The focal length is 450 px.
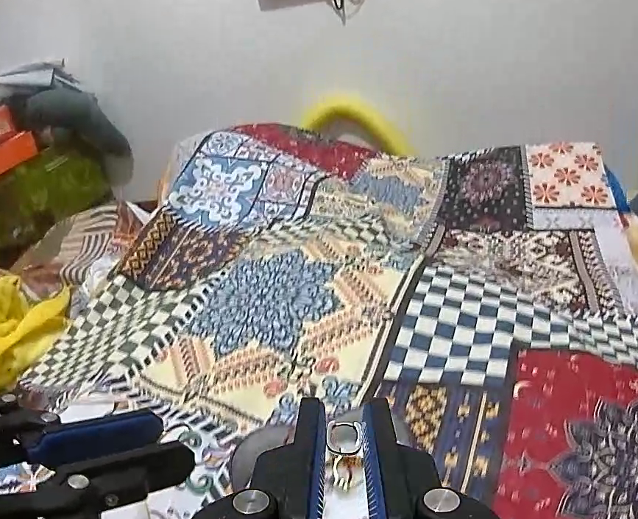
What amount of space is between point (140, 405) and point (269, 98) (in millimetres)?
1338

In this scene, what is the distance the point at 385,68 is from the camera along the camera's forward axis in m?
1.310

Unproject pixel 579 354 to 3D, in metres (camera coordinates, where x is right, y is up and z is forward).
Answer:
(0.184, -0.064, 0.278)

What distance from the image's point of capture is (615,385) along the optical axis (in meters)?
0.245

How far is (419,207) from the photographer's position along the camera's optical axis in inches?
26.72

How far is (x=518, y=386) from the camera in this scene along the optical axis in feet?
0.863

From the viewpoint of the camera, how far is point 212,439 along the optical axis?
0.276 meters

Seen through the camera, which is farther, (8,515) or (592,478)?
(592,478)

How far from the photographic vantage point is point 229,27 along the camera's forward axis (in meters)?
1.360

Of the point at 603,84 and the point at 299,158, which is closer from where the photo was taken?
the point at 299,158

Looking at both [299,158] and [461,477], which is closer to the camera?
[461,477]

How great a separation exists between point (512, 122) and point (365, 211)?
3.083ft

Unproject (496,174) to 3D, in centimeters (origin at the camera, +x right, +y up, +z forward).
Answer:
(27.4, 13.6, 66.5)

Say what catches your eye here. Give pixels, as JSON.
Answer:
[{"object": "small ring", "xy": [344, 440]}]

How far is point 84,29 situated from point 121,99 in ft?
1.158

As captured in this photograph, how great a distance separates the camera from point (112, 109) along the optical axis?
1639 mm

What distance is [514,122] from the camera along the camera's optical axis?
127.5 centimetres

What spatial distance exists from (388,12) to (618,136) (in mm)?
809
